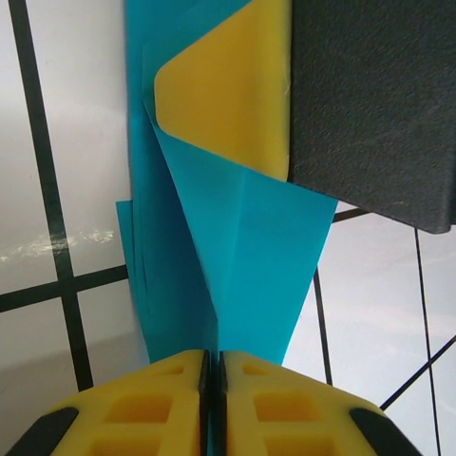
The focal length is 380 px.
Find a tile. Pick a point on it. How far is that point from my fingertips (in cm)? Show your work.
Where the fingertips would meet: at (214, 367), depth ≈ 9.4 cm
Tile: at (79, 40), depth ≈ 9.7 cm
Forward = object depth − fingertip depth = 9.7 − 9.4 = 0.3 cm
Right of the fingertips ≈ -3.5 cm
Down from the fingertips ≈ -8.4 cm
Distance = √(forward² + right² + down²) = √(0.3² + (-3.5)² + (-8.4)²) = 9.1 cm
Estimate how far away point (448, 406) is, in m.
0.241
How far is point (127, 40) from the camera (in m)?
0.105
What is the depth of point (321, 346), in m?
0.158
